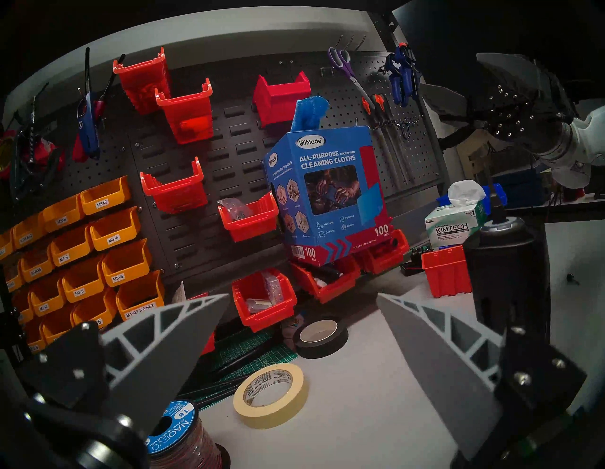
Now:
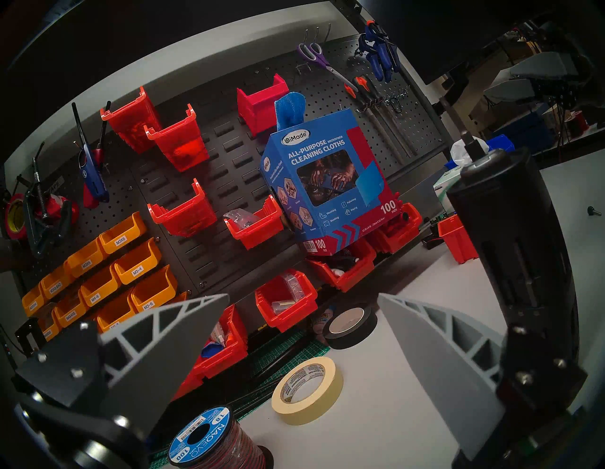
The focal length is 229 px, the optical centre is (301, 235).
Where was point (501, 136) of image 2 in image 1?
[496, 185]
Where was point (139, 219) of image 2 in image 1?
[125, 184]
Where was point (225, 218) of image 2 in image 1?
[219, 204]
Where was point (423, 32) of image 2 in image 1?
[451, 69]
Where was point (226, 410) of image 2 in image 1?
[190, 405]
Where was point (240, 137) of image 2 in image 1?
[248, 124]
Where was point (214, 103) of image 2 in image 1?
[230, 83]
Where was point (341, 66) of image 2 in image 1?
[363, 79]
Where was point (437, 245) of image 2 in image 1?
[415, 274]
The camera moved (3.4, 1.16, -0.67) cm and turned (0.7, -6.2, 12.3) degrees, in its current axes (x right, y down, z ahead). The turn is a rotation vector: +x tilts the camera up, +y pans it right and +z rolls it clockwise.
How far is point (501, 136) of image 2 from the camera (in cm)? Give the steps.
Same point in image 1: (496, 185)
Lens distortion: too large to triangulate
Estimated depth: about 56.7 cm
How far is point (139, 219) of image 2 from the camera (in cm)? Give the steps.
Same point in image 1: (125, 184)
Lens distortion: too large to triangulate
Estimated depth: about 50.0 cm
